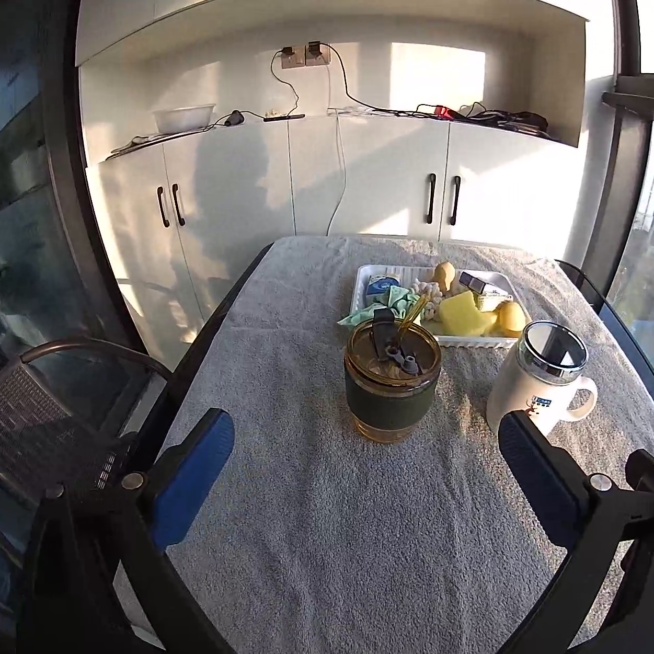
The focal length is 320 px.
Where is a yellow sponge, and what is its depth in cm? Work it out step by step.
Position in the image: (461, 318)
Edge pixels: (457, 294), (478, 336)
Apparent size = √((478 - 457)² + (336 - 294)²) = 47 px
True size ≈ 6.7 cm
Depth = focal length × true size / apparent size = 320 × 6.7 / 47 = 45.6 cm
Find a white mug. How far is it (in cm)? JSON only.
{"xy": [539, 379], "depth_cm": 26.6}
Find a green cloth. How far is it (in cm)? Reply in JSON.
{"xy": [400, 299], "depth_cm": 45.2}
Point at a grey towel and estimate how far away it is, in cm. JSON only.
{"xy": [328, 547], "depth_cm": 23.5}
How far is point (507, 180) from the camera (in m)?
0.705
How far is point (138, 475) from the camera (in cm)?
6.5
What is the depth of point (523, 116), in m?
0.709
